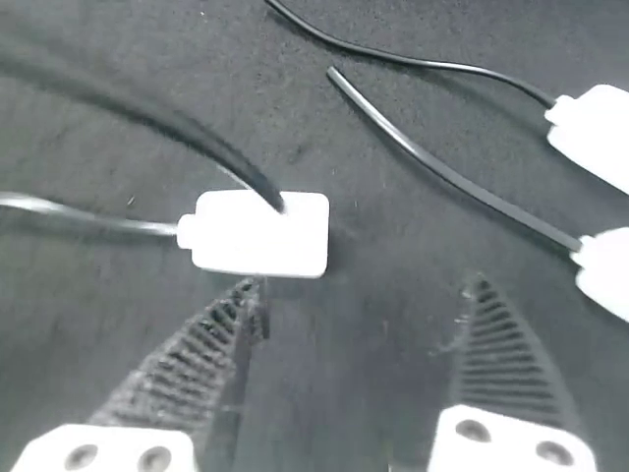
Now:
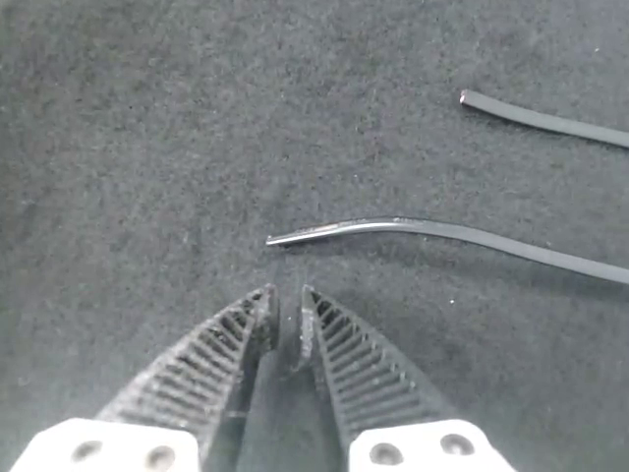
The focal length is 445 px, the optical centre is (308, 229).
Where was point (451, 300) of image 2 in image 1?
out of view
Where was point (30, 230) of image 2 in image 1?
out of view
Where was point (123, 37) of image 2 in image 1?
hidden
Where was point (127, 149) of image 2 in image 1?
out of view
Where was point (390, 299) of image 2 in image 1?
out of view
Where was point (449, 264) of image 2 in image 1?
out of view
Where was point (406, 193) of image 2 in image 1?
out of view
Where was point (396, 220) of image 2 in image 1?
out of view
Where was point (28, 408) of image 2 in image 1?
out of view
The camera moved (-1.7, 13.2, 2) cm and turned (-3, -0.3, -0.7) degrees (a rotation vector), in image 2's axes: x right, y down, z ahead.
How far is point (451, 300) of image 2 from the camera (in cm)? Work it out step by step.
Same point in image 1: out of view, so can't triangulate
Depth by eye ≈ 14.6 cm
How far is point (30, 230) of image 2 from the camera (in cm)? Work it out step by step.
Same point in image 1: out of view, so can't triangulate
Depth by eye ≈ 14.2 cm
